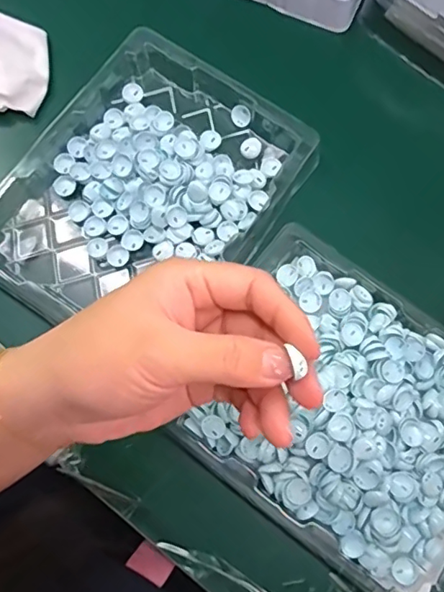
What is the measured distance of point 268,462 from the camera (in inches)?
13.26

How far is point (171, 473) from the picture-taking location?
36.1 cm

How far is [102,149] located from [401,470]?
31.5 centimetres

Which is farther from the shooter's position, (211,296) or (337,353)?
(337,353)

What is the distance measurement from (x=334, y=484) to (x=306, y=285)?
135 mm

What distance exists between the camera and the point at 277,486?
332mm

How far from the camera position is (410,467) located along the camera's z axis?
331 millimetres

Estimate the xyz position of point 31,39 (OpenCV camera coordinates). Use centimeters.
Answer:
(-14.8, -20.0, 43.9)

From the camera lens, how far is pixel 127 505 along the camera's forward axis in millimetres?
356

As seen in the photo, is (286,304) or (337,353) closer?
(286,304)

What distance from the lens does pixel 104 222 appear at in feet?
1.32

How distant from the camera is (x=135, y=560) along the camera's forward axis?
379 millimetres

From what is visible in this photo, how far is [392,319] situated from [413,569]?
0.531ft

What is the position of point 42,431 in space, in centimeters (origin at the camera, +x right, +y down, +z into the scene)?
(-8.0, 6.1, 24.1)

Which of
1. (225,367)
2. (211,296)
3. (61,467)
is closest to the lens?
(225,367)

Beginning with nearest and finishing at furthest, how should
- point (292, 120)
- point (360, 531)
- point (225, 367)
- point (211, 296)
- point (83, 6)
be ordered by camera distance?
point (225, 367), point (211, 296), point (360, 531), point (292, 120), point (83, 6)

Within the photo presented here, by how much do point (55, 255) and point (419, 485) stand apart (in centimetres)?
29.8

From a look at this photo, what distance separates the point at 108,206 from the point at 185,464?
7.69 inches

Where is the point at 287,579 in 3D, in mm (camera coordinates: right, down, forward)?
(43, 188, 340)

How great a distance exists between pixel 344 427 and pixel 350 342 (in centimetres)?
5.7

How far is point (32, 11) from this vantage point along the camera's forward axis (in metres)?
0.71

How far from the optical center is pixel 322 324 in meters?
0.37

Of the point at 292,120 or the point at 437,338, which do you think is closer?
the point at 437,338
